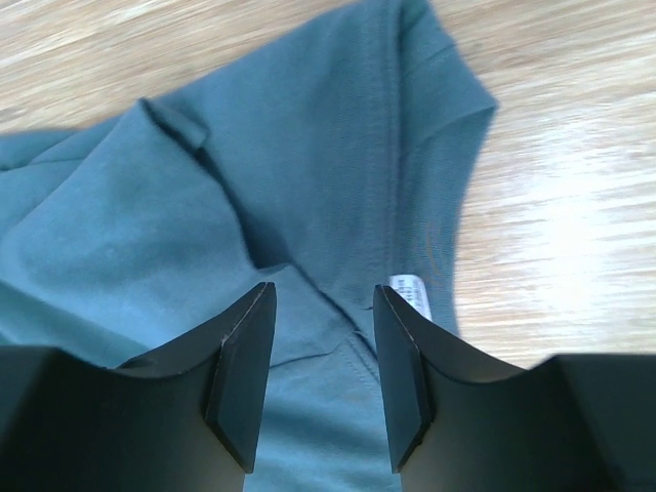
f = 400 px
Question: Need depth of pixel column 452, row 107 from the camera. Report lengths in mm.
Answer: 148 millimetres from the camera.

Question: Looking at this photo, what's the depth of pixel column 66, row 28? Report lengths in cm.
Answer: The depth is 17.8 centimetres.

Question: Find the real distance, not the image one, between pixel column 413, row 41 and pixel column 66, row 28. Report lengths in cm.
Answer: Looks like 15.4 centimetres.

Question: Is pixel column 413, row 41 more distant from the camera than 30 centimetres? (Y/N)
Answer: N

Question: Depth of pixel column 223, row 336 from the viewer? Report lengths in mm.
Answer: Its depth is about 92 millimetres.

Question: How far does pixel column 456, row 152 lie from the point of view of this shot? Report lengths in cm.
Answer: Roughly 15.3 centimetres.

